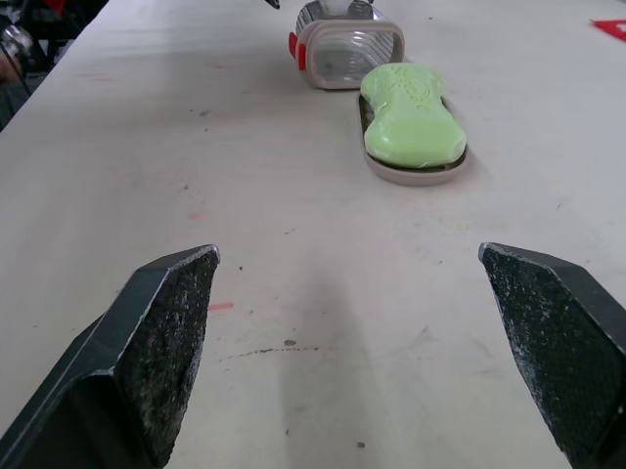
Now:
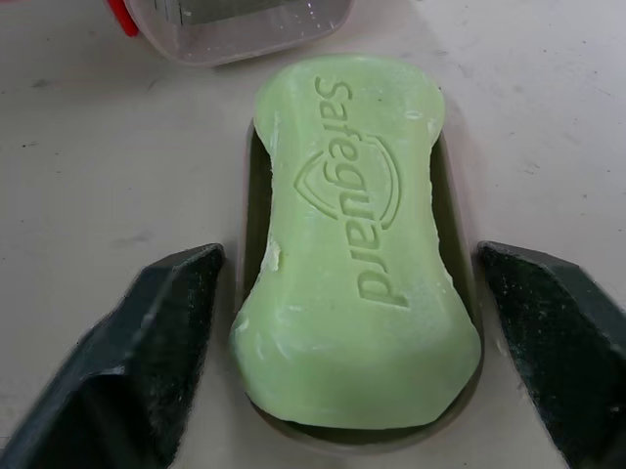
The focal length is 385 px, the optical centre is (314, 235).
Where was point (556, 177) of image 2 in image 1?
[502, 127]
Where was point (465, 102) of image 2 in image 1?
[454, 104]
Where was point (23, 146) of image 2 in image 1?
[241, 113]
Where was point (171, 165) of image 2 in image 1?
[314, 119]
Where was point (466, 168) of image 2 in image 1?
[456, 123]
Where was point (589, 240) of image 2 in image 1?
[519, 144]
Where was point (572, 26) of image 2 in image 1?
[507, 83]
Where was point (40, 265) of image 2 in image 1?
[258, 145]
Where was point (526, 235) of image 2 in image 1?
[488, 141]
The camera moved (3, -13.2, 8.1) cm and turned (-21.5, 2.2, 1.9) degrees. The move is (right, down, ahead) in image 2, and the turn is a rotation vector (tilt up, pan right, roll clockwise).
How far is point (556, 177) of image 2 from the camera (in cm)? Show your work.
Same point in image 1: (502, 127)
Lens distortion: small
Without the rotation = (502, 127) rotated by (21.5, -2.2, -1.9) degrees = (514, -60)
Parallax in y = -60 - 177 = -237 px
Pixels from centre = -60 - 235 = -295 px
Depth = (focal length × move down - pixels from centre × move ahead) / parallax = (385 × (-13.2) - (-295) × 8.1) / (-237) = (-5082 - (-2389.5)) / (-237) = -2692.5 / (-237) = 11.4 cm
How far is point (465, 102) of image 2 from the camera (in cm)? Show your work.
Same point in image 1: (454, 104)
Lens distortion: small
Without the rotation = (454, 104) rotated by (21.5, -2.2, -1.9) degrees = (461, -94)
Parallax in y = -94 - 102 = -196 px
Pixels from centre = -94 - 235 = -329 px
Depth = (focal length × move down - pixels from centre × move ahead) / parallax = (385 × (-13.2) - (-329) × 8.1) / (-196) = (-5082 - (-2664.9)) / (-196) = -2417.1 / (-196) = 12.3 cm
